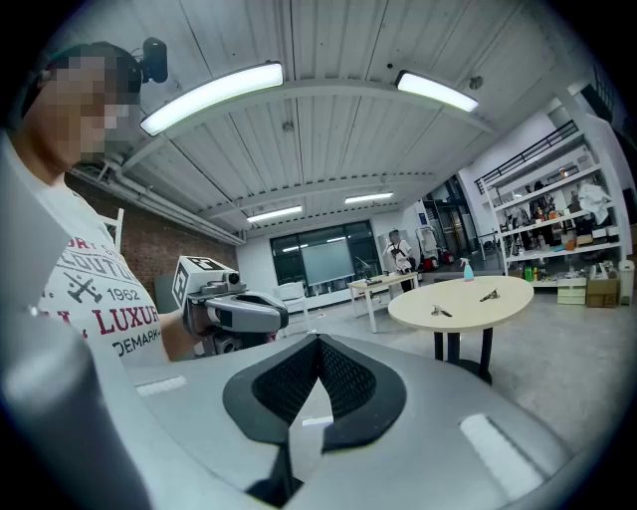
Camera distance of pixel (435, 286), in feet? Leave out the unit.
3.9
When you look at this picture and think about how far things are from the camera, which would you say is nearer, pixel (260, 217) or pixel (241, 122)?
pixel (241, 122)
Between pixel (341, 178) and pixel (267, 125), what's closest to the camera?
pixel (267, 125)
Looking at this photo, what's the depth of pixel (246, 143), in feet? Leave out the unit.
5.2
